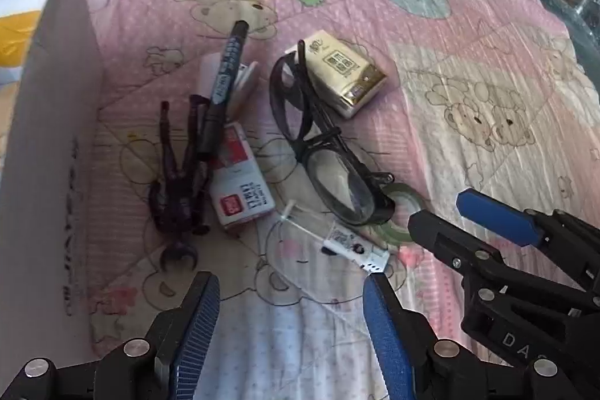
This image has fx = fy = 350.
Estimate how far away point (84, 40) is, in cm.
20.1
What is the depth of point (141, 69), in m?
0.268
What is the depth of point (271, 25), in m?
0.314
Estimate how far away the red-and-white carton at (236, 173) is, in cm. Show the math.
True size ≈ 3.6 cm
Edges: (209, 186), (258, 164)
Size in the image = √((258 − 209)² + (186 − 164)²) = 54 px
Distance from the camera = focal length × true size / size in the image = 350 × 3.6 / 54 = 23.3 cm
